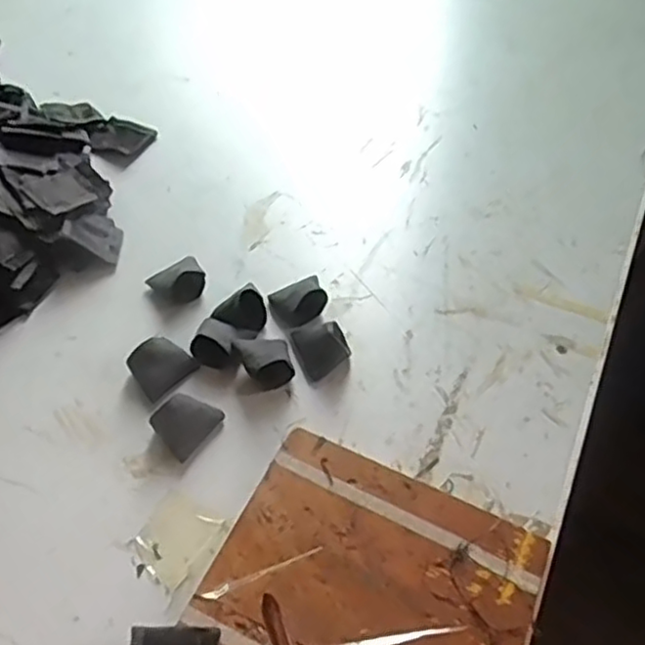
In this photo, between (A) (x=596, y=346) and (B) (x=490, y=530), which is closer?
(B) (x=490, y=530)

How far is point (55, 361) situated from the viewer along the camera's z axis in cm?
51.0

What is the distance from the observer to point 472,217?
598 mm

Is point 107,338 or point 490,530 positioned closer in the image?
point 490,530

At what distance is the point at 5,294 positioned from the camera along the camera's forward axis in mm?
518

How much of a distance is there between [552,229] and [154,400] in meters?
0.361

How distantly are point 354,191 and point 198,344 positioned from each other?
0.213 m

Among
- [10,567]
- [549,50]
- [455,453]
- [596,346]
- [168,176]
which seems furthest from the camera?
[549,50]

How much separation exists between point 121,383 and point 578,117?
1.679 feet

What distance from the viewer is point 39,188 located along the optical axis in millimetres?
562

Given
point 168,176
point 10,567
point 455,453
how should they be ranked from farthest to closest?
1. point 168,176
2. point 455,453
3. point 10,567

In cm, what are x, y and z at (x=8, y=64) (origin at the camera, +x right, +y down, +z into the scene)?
(-33.4, -27.5, 72.9)

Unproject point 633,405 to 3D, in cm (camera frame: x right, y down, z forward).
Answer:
(40.9, 10.9, 90.1)

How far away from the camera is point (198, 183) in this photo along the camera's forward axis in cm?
62.3

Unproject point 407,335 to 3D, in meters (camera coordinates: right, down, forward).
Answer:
(0.064, 0.010, 0.521)

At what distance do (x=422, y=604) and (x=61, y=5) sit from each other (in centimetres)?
75.9

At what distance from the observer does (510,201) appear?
607 millimetres

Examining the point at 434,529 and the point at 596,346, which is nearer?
the point at 434,529

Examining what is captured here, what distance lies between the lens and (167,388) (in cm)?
48.3

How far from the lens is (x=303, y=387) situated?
49.2 cm

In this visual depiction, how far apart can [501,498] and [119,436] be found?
25.9cm

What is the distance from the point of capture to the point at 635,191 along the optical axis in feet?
2.012

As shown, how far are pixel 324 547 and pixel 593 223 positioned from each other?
1.205ft
